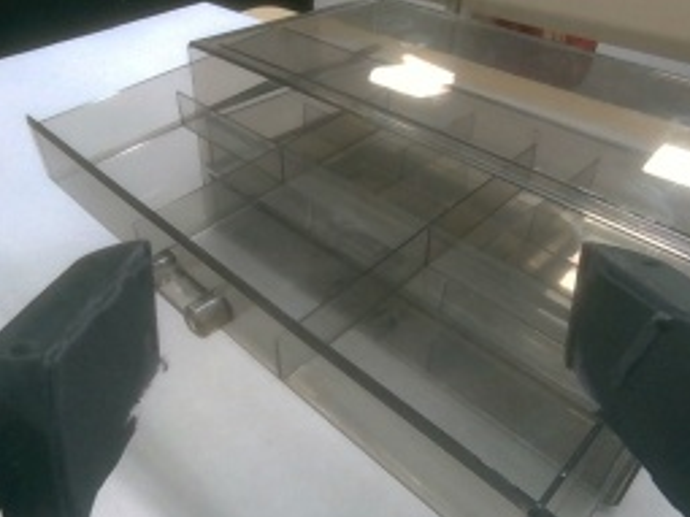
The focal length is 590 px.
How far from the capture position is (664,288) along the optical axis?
0.262 ft

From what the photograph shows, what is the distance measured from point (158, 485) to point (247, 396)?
0.05 metres

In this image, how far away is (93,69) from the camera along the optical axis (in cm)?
48.9

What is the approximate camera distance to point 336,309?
0.17m

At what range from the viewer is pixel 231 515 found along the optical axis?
20.5cm

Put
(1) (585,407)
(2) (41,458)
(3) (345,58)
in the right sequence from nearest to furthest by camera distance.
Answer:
(2) (41,458)
(1) (585,407)
(3) (345,58)

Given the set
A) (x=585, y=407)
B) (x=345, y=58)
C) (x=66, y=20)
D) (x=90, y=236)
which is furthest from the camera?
(x=66, y=20)

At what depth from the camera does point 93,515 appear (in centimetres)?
20.1

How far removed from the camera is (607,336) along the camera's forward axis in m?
0.09

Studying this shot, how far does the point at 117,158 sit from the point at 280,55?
8.9cm

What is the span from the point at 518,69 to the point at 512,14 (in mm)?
1450

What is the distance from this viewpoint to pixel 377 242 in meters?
0.24

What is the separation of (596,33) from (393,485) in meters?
1.56

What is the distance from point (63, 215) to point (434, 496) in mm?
279

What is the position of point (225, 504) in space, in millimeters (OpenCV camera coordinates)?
(-42, 86, 207)

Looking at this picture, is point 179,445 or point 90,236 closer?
point 179,445

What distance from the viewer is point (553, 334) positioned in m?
0.20

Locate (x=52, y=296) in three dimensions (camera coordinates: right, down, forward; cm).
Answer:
(-3.8, 0.5, 7.4)

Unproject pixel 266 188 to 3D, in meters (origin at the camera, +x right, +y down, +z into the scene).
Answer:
(-0.037, -0.033, 0.275)

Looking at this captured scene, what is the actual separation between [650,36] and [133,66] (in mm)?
1372

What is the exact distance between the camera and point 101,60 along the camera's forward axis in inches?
19.81

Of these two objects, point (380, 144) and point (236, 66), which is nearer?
point (380, 144)

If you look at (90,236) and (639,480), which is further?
(90,236)
